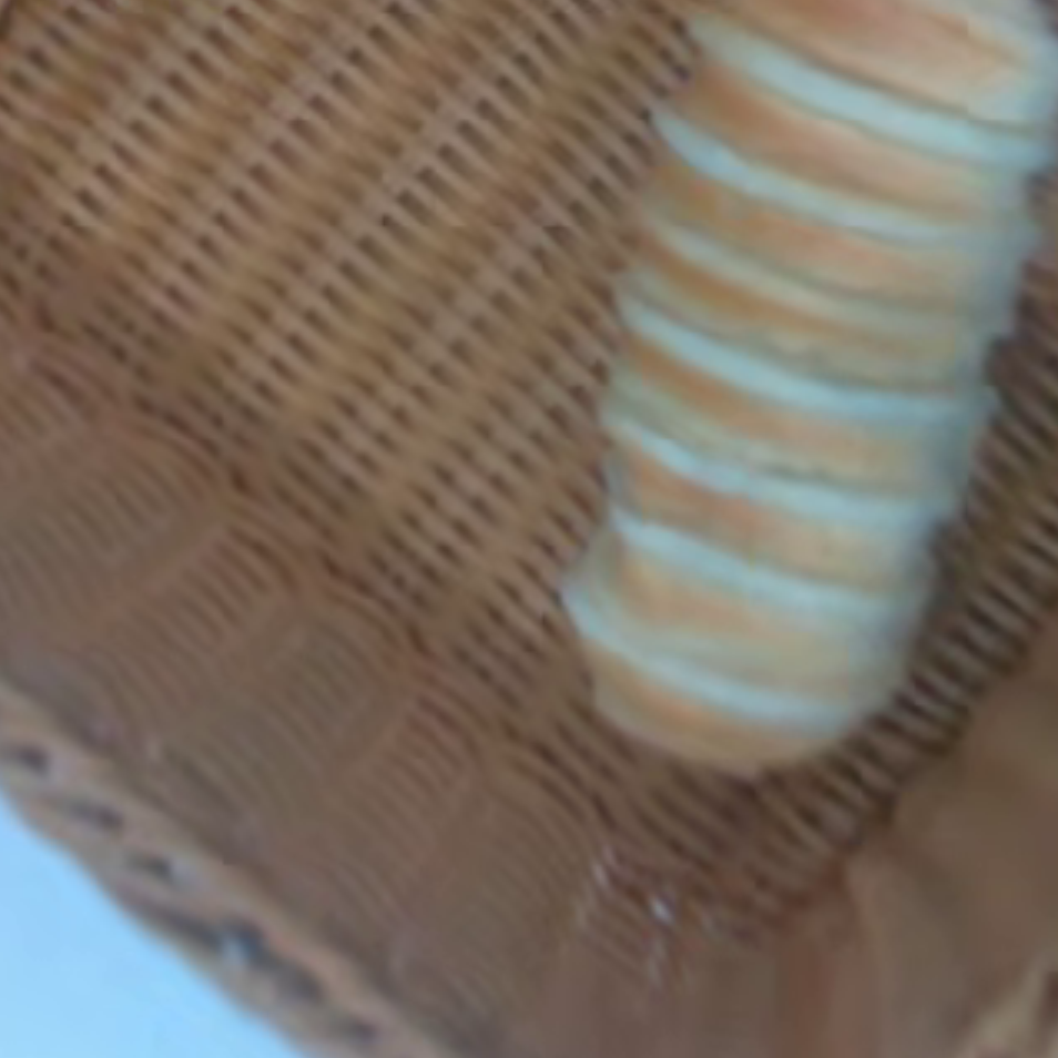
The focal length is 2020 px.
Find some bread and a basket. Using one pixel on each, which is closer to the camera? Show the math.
Bread: at (823, 334), depth: about 30.6 cm
Basket: at (91, 84), depth: about 38.2 cm
Comparison: 30.6 < 38.2
Closer to the camera: bread
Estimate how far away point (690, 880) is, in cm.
37.7
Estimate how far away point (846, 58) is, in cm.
30.0
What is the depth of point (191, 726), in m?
0.325
